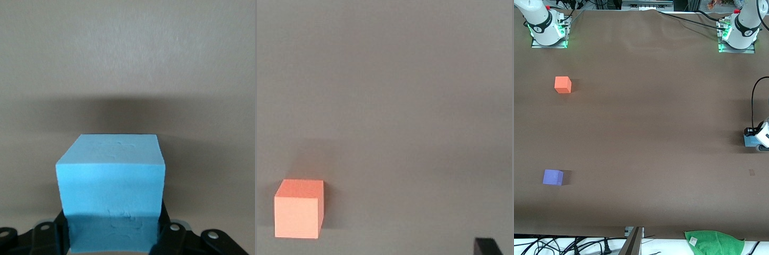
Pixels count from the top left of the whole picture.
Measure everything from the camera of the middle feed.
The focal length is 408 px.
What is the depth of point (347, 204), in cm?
62.4
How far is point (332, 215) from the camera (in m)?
0.629
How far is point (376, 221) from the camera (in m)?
0.633
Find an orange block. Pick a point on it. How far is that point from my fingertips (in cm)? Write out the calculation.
Where the fingertips would meet: at (357, 245), depth: about 16.4 cm
Orange block: at (298, 209), depth: about 56.5 cm
Forward = object depth - fingertip depth = 56.5 - 16.4 = 40.1 cm
Right of the fingertips: about -10.9 cm
Down from the fingertips: about 9.7 cm
Total distance = sqrt(forward^2 + right^2 + down^2) = sqrt(40.1^2 + (-10.9)^2 + 9.7^2) = 42.7 cm
